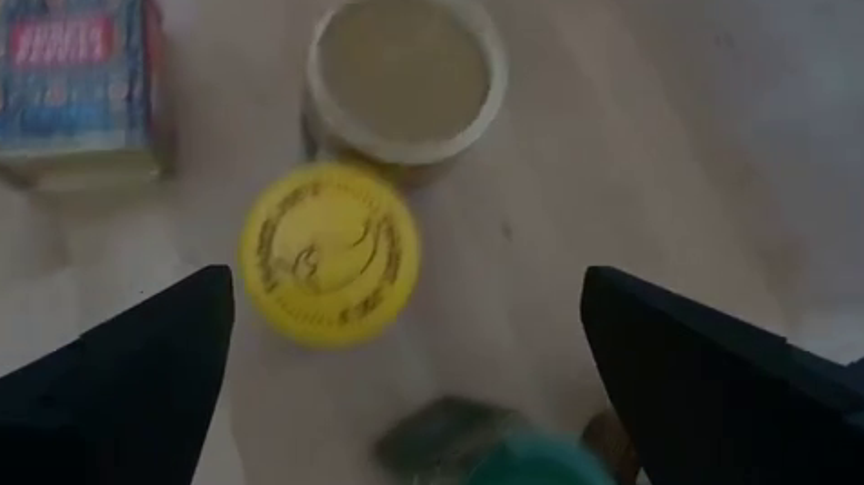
* **the yellow-lidded jar at 330,252 depth from viewpoint:** 15.2 cm
* **L/R offset to the yellow-lidded jar at 330,252:** left 1.6 cm
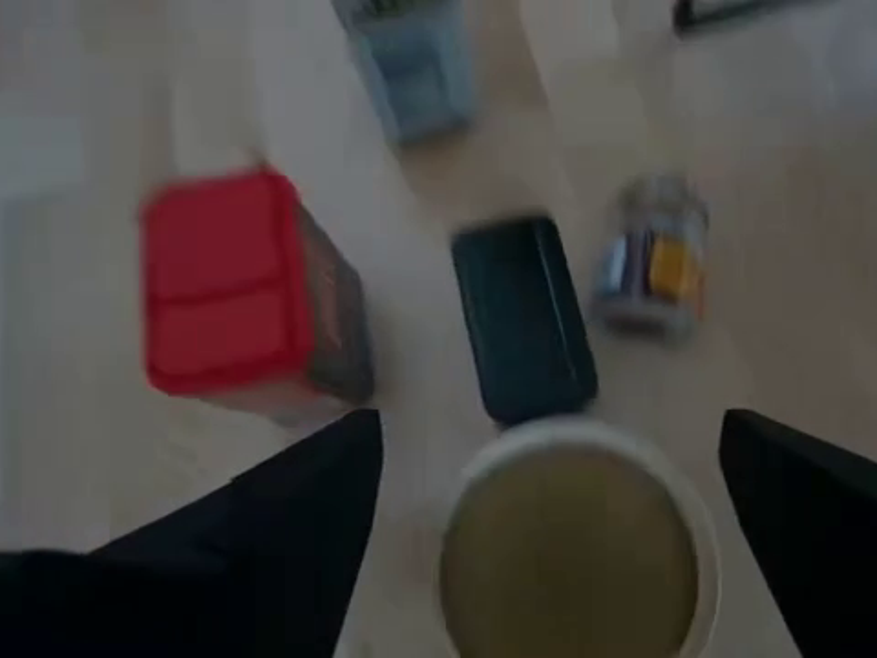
* **the tan-lidded jar at 580,549 depth from viewpoint:** 11.9 cm
* **L/R offset to the tan-lidded jar at 580,549:** right 0.7 cm
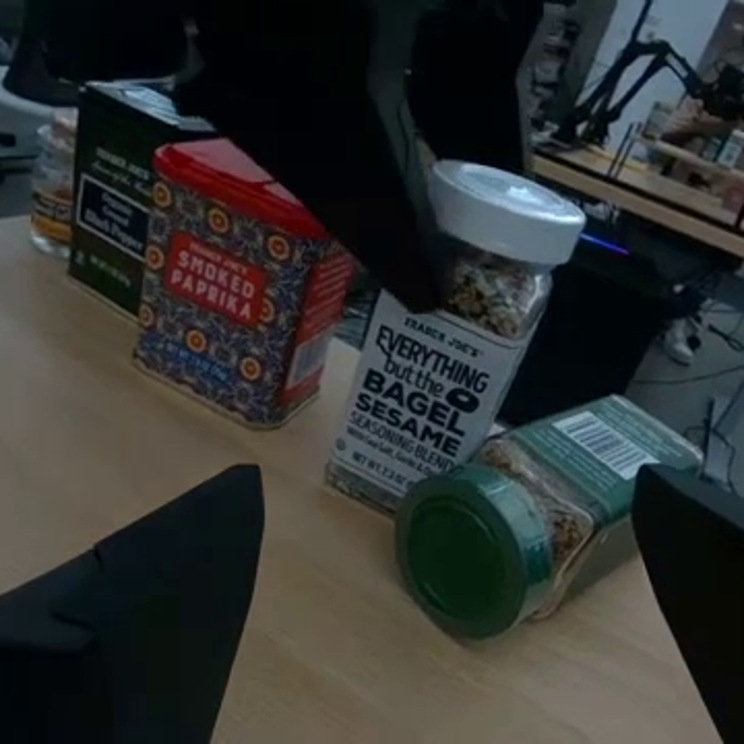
* **the green jar depth from viewpoint:** 17.7 cm
* **L/R offset to the green jar:** right 2.8 cm
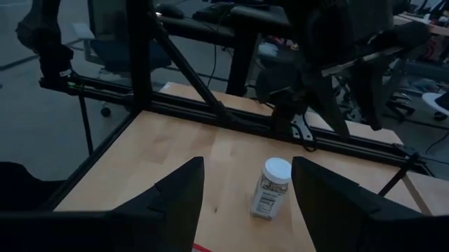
* **the white-lidded jar depth from viewpoint:** 34.7 cm
* **L/R offset to the white-lidded jar:** right 5.6 cm
